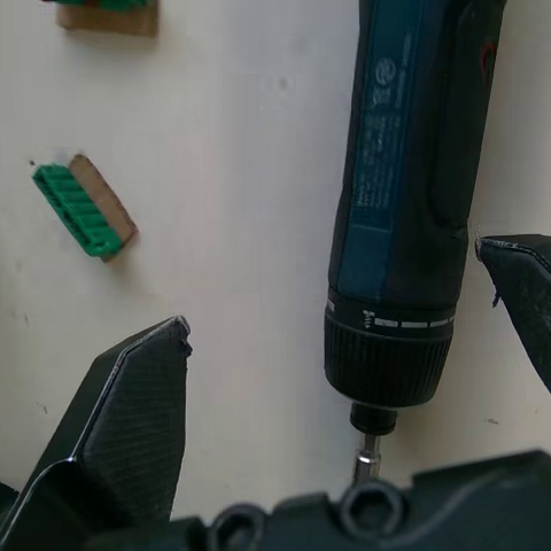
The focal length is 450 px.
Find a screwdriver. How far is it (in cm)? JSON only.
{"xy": [425, 68], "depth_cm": 10.9}
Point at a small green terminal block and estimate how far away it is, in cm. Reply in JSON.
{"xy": [80, 215], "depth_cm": 17.8}
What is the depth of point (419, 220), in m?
0.12
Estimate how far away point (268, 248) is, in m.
0.16
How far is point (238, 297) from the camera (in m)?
0.17
